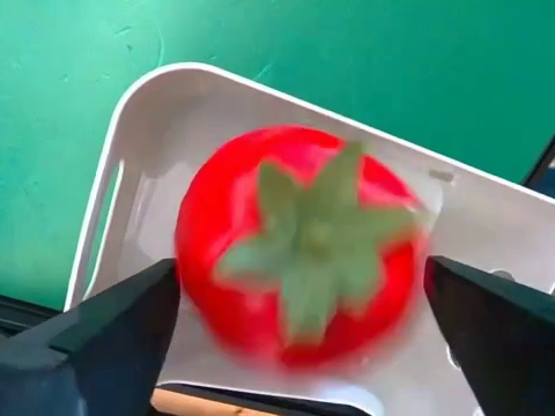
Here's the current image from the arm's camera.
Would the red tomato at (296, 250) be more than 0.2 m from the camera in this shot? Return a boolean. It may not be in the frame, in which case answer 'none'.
False
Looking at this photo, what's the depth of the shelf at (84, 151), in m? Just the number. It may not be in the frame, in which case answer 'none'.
none
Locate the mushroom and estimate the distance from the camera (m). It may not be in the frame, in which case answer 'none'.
none
